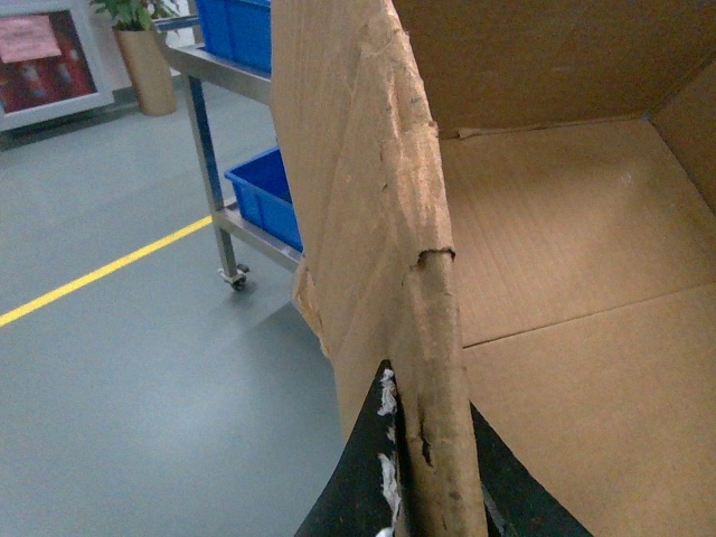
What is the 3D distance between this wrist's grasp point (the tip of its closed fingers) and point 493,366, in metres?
0.18

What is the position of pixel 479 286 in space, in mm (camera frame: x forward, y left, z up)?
(282, -70, -5)

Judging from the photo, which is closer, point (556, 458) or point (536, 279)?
point (556, 458)

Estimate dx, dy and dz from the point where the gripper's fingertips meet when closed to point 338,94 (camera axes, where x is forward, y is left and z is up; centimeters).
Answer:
(1.8, 1.6, 7.1)

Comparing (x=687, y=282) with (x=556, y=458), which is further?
(x=687, y=282)

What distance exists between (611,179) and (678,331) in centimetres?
12.0

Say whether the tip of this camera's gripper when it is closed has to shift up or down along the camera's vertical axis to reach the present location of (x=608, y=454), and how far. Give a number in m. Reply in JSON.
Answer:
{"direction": "down", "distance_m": 0.077}

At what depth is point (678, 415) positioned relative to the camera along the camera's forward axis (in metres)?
0.27

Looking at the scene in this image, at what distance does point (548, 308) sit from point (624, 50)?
0.17 m

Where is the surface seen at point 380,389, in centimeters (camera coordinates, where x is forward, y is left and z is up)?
(7.8, -0.2, -1.9)

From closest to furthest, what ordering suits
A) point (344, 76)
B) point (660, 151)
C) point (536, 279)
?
point (344, 76)
point (536, 279)
point (660, 151)

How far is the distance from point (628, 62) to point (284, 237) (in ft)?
3.54

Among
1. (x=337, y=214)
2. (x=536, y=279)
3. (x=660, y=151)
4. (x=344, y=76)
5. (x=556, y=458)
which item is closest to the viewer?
(x=344, y=76)

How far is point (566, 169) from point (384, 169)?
0.29 meters

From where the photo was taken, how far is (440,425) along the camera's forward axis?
0.07 metres

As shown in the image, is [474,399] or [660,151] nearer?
[474,399]

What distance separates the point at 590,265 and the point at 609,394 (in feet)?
0.28

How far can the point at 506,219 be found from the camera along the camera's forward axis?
30.6cm

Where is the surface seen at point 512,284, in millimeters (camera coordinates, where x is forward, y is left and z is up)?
(286, -92, -4)

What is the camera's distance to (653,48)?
0.29 m

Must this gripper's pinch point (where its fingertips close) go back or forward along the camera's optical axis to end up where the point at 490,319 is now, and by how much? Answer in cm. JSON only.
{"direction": "forward", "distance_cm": 17.4}

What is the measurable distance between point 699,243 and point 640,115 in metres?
0.12

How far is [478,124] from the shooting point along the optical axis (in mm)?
323

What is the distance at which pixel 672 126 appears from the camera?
1.158 ft

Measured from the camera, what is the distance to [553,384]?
10.35 inches

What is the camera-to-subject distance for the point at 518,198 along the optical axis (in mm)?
314

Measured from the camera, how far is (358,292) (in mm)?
118
